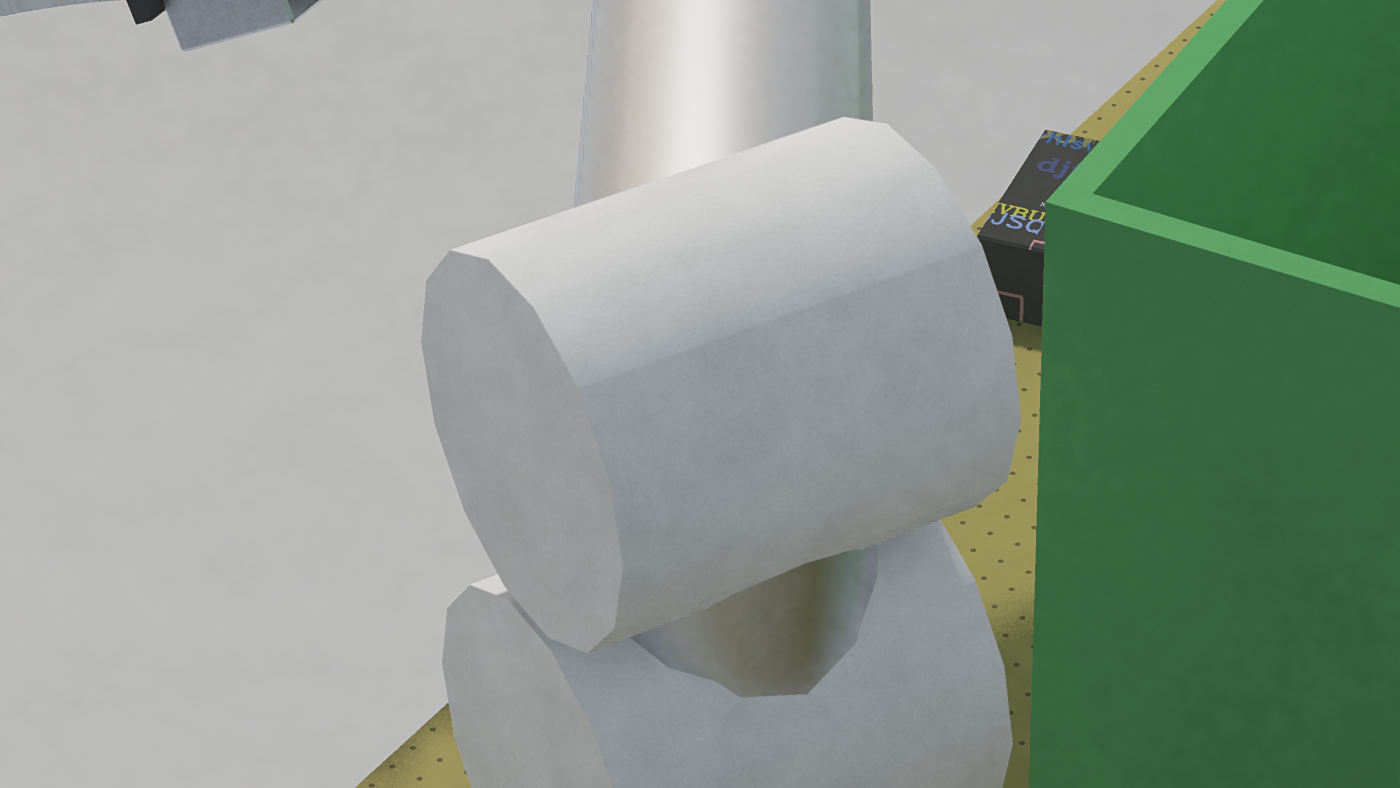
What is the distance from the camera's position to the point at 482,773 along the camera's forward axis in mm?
1098

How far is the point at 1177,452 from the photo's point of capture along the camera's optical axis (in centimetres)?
117.9

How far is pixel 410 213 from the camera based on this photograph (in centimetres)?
290.9

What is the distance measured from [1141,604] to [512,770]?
0.20 metres

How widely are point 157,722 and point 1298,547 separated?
143.6 centimetres

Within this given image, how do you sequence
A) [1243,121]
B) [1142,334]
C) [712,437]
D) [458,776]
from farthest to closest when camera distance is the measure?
[458,776] > [1243,121] > [1142,334] > [712,437]

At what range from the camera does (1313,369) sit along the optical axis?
3.752ft

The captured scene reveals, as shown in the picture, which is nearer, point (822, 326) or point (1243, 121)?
point (822, 326)

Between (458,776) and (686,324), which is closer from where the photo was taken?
(686,324)

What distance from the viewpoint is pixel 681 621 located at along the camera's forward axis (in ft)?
3.38

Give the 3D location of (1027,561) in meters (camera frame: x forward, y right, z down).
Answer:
(1.401, 0.093, 0.048)

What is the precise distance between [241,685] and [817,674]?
1.54 meters

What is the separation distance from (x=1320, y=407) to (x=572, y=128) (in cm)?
185.0

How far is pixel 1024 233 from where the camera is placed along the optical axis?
4.860ft

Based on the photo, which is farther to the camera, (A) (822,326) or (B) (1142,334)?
(B) (1142,334)

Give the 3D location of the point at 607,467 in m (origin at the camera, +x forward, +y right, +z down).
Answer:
(0.976, -0.018, 0.015)

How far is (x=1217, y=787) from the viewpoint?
1.23 metres

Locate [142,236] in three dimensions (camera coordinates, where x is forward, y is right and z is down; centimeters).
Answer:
(289.5, -32.8, -9.3)

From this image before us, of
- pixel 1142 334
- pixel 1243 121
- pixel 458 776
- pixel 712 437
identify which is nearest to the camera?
pixel 712 437

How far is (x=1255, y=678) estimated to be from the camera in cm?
120.6

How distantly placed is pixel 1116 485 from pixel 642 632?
0.20 m

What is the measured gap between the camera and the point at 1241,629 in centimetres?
120.0

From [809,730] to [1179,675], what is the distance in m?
0.20
